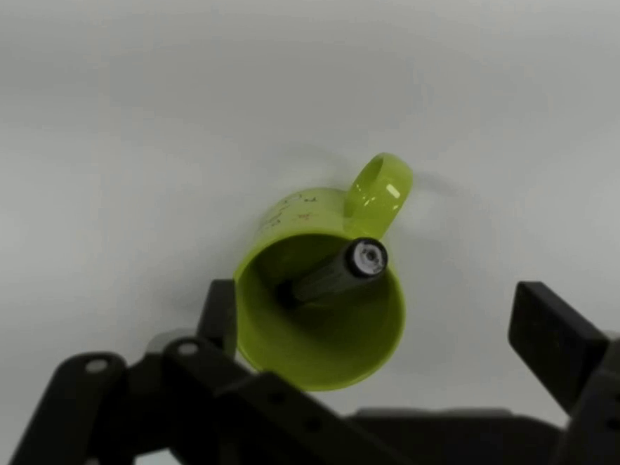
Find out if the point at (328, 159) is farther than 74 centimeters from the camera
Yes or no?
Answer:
No
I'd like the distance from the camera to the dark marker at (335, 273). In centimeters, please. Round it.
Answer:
23 centimeters, roughly.
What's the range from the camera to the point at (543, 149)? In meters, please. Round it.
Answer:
It's 0.31 meters away.
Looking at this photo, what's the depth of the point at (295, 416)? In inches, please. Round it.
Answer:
Depth: 3 inches.
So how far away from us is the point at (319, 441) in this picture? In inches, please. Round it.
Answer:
Depth: 3 inches.
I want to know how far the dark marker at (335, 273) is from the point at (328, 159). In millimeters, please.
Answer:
My estimate is 110 millimeters.
